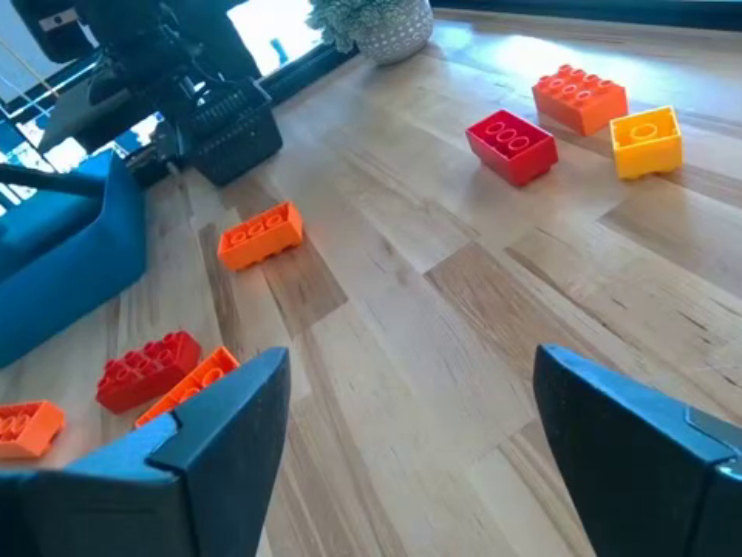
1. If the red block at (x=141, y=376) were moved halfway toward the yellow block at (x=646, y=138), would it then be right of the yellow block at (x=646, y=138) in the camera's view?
No.
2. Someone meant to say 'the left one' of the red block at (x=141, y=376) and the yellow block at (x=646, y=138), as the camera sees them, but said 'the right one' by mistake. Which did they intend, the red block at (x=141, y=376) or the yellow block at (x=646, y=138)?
The red block.
